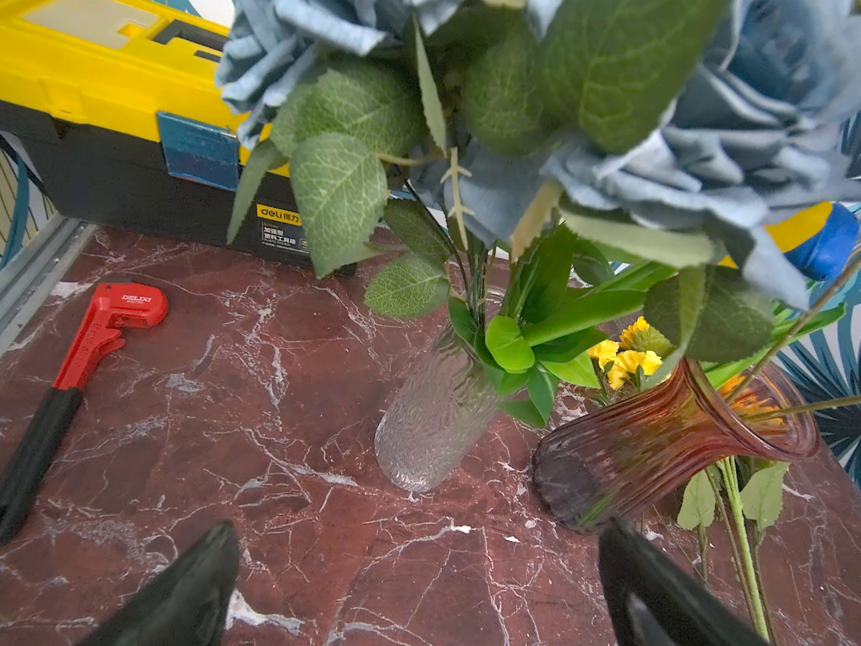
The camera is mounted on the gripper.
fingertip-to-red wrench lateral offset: left: 28.1 centimetres
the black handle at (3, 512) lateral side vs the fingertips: left
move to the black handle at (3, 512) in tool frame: left: 28.6 centimetres, down: 13.3 centimetres, forward: 10.9 centimetres
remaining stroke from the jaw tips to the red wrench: 26.1 centimetres
